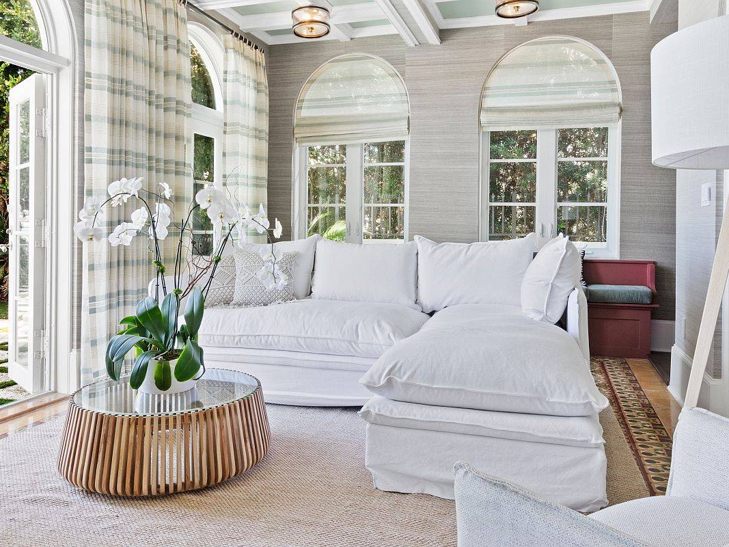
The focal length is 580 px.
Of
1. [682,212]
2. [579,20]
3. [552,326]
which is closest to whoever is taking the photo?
[552,326]

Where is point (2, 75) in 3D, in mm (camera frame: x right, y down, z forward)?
(-3888, -2123, 6234)

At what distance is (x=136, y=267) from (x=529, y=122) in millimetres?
3546

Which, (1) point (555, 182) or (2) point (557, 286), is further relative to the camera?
(1) point (555, 182)

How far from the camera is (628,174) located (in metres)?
5.00

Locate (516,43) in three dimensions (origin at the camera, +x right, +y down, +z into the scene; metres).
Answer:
(1.36, -2.06, 5.21)

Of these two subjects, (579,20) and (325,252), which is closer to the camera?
(325,252)

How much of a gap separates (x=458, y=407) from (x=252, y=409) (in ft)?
2.60

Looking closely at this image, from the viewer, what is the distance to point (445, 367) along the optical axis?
2112mm

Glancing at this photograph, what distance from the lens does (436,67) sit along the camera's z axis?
5428 mm

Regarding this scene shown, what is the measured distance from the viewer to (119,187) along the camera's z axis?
2.15m

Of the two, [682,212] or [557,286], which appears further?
[682,212]

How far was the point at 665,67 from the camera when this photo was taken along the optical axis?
5.58 ft

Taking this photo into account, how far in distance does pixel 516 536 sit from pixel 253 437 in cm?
174

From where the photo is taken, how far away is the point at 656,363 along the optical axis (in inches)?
178

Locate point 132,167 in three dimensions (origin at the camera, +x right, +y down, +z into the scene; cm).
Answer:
(-149, -68, 373)

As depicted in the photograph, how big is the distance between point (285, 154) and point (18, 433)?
12.7 feet

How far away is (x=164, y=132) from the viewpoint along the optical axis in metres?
4.06

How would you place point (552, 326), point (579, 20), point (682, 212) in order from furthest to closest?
point (579, 20) > point (682, 212) > point (552, 326)

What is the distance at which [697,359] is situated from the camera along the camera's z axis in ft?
5.95

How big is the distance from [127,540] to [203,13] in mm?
4216

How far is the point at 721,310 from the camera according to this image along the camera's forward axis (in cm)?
290

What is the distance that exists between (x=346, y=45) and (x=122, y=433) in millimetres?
4712
